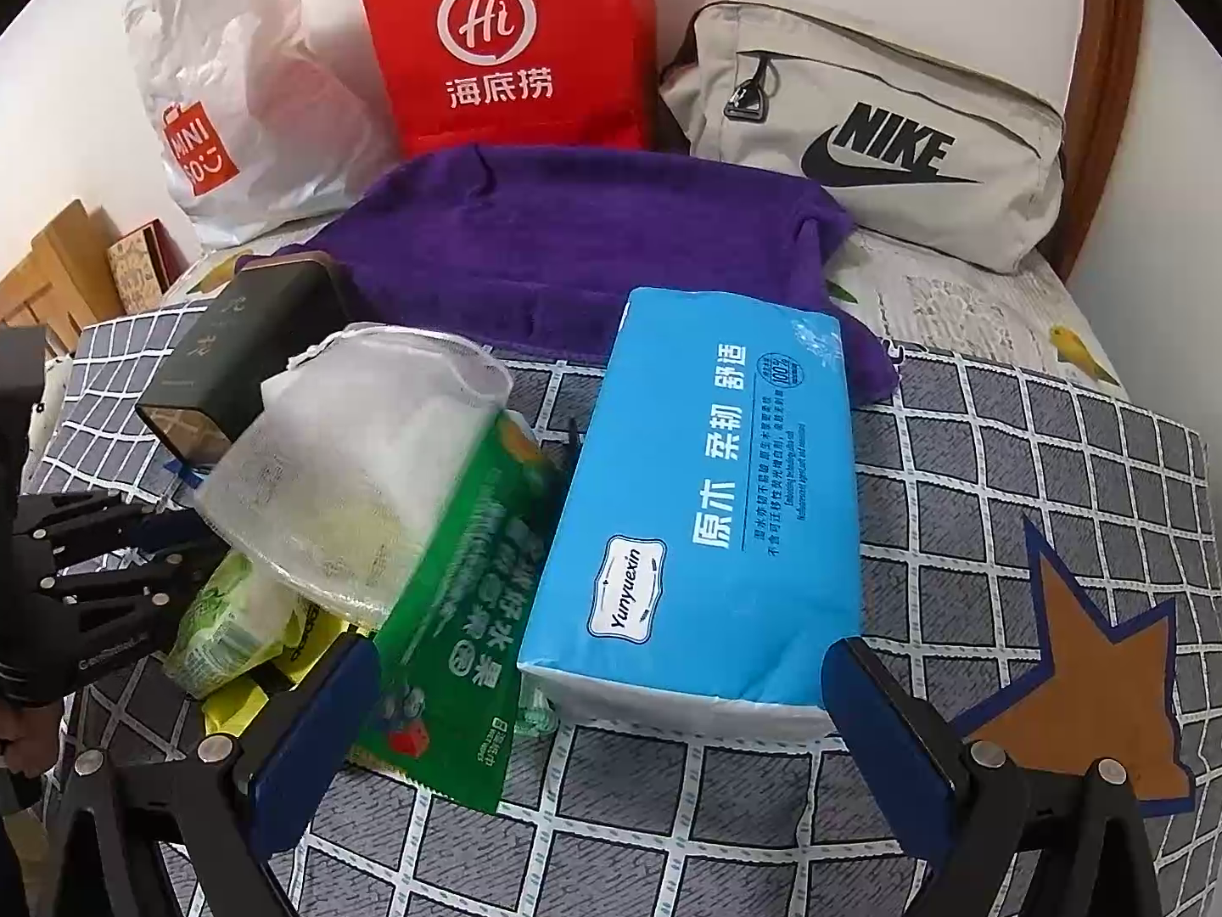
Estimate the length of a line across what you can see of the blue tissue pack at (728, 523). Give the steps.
Actual span ≈ 8.4 cm
Endpoints: (570, 488), (858, 552)
Span in the image = √((858 − 570)² + (552 − 488)²) = 295 px
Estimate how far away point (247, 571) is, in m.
0.143
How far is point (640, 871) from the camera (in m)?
0.133
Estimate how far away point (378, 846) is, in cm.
13.9
